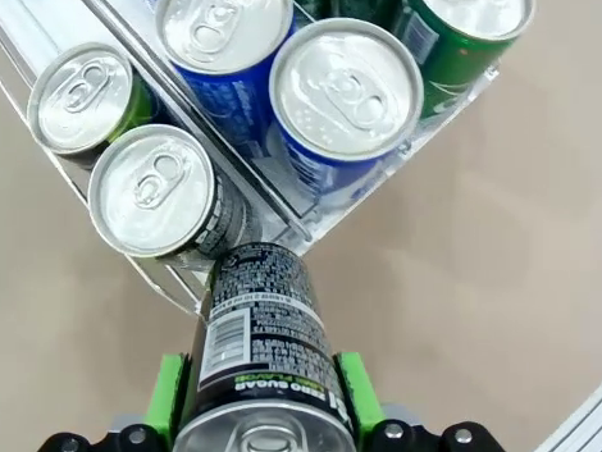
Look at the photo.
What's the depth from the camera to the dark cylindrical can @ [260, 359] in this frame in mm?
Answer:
about 123 mm
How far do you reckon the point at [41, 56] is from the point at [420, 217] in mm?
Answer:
about 303 mm
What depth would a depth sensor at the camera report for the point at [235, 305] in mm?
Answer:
about 155 mm
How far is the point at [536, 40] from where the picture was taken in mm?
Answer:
about 299 mm
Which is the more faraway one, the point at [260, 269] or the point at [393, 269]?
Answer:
the point at [393, 269]
